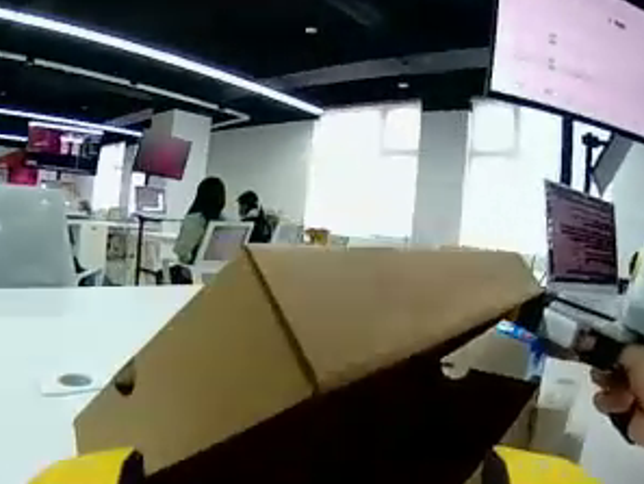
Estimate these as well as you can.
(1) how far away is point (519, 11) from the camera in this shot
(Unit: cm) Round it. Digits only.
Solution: 85
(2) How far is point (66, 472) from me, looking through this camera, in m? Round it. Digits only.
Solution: 0.09
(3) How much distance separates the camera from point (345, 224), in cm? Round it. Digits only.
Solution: 554
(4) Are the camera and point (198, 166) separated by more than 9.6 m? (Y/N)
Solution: N
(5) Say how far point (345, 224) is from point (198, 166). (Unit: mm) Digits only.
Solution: 1973
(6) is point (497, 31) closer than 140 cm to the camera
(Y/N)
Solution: Y
